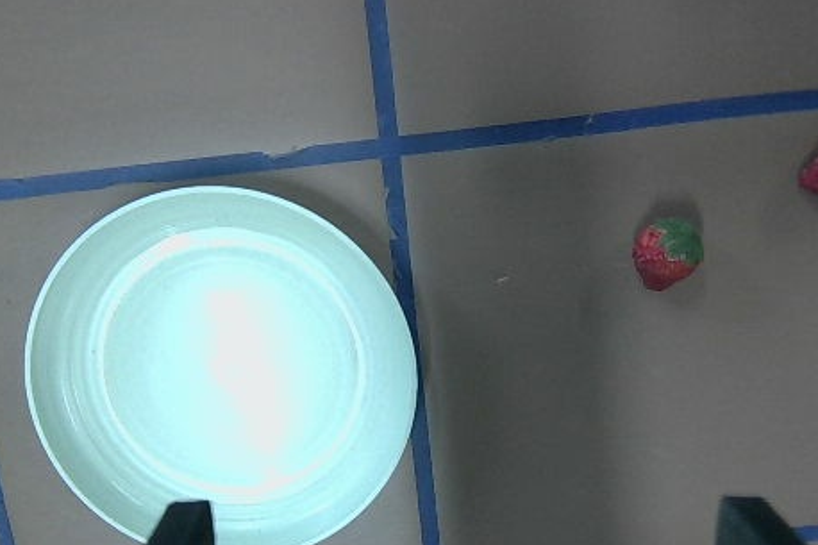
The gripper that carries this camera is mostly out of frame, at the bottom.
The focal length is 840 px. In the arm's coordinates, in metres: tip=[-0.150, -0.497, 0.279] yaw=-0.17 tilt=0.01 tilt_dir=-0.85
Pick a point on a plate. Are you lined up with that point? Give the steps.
Plate: pixel (220, 358)
Going straight down, the gripper lands at: (432, 279)
Gap right in the image: about -0.111 m
Gap up in the image: about -0.039 m
Image right, in the arm's axes = (cos(yaw), sin(yaw)) = (cos(-0.17), sin(-0.17)) = (0.986, -0.169)
Image up, in the arm's axes = (-sin(yaw), cos(yaw)) = (0.169, 0.986)
Move = gap right * image right + gap up * image up = -0.111 * (0.986, -0.169) + (-0.039) * (0.169, 0.986) = (-0.116, -0.020) m
Target = tip + move = (-0.150, -0.497) + (-0.116, -0.020) = (-0.266, -0.517) m
Length of the move = sqrt((-0.116)^2 + (-0.020)^2) = 0.118 m
Lined up (within 0.02 m)? 0.118 >= 0.02, so no
